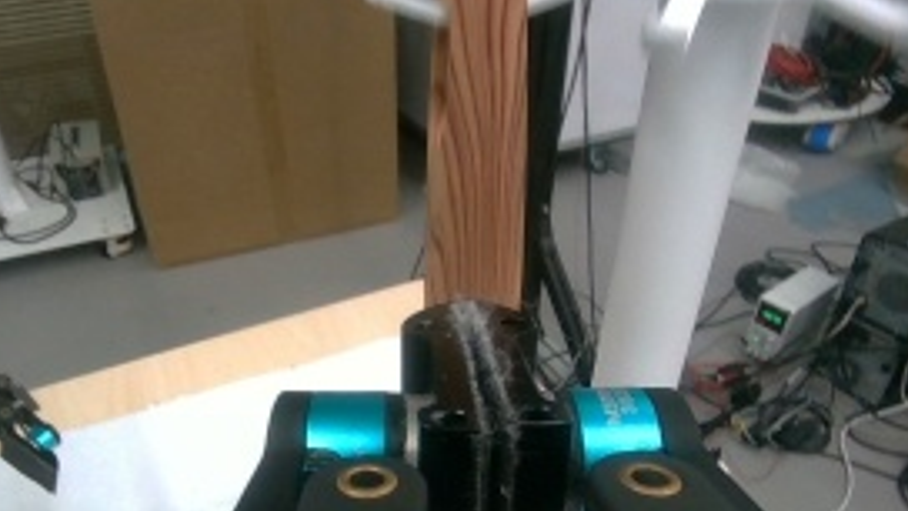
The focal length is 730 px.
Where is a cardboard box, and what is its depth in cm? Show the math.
Position in the image: (248, 88)
Edges: (113, 101), (396, 86)
Apparent size = √((396 − 113)² + (101 − 86)²) = 283 px
True size ≈ 73.6 cm
Distance from the camera = focal length × true size / apparent size = 730 × 73.6 / 283 = 189.9 cm
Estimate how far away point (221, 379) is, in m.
0.69
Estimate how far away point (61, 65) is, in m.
2.24
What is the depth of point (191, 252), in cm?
202.9
